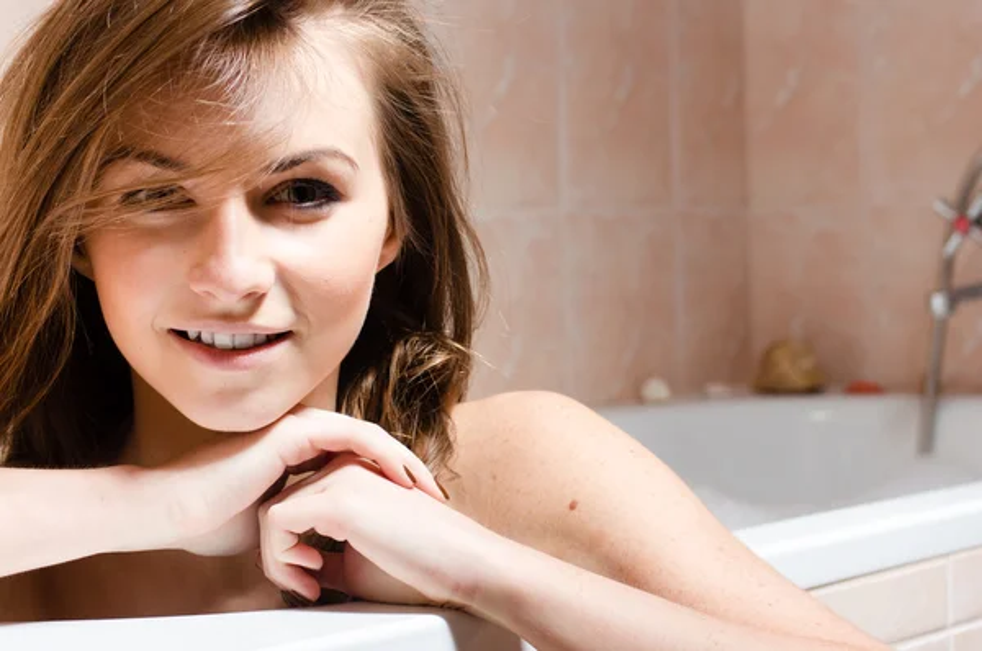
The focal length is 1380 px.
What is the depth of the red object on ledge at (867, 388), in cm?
235.7
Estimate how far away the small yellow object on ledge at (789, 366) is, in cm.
243.6
